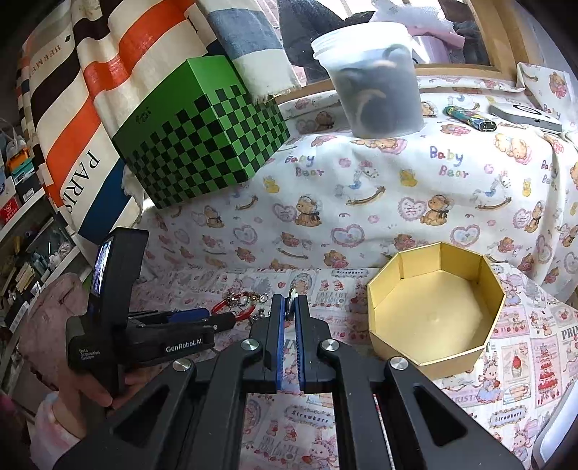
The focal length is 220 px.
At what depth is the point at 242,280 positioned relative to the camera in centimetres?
31.4

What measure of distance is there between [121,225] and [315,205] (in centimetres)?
37.3

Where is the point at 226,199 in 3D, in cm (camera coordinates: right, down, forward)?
(-7.5, -5.3, 25.5)

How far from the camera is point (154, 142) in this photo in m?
0.19

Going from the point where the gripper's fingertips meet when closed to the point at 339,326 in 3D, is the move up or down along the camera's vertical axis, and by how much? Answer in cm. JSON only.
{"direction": "down", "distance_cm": 4.5}

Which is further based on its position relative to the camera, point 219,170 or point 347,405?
point 219,170

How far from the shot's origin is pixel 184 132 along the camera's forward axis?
177 mm

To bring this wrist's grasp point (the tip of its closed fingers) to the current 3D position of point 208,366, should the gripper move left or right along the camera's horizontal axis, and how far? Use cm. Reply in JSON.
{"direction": "left", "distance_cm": 3.2}

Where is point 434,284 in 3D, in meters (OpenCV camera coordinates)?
(0.150, 0.042, 0.191)

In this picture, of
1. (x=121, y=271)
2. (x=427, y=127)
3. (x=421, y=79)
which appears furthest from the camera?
(x=421, y=79)

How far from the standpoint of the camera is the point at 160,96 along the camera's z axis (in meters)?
0.15

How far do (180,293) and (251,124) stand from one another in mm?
292

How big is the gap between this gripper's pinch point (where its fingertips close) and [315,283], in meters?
0.14

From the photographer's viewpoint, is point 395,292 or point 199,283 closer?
point 395,292

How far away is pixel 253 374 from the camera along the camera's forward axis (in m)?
0.07

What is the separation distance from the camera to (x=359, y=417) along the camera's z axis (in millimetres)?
43

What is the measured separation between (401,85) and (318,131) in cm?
14.6

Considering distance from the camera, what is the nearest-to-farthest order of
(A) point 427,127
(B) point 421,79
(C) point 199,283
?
(A) point 427,127 < (B) point 421,79 < (C) point 199,283

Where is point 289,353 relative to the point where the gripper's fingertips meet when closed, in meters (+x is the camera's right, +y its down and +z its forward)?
(0.000, 0.071, 0.070)

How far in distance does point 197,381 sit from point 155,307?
35.8 cm

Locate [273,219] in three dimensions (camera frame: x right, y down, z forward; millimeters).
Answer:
(-18, -28, 253)

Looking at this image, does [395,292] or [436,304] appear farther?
[395,292]

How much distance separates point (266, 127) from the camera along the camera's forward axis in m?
0.23

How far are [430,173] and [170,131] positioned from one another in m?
0.24

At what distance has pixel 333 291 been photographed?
242 millimetres

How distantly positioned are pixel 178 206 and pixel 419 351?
1.118 feet

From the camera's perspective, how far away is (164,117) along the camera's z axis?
16.8 centimetres
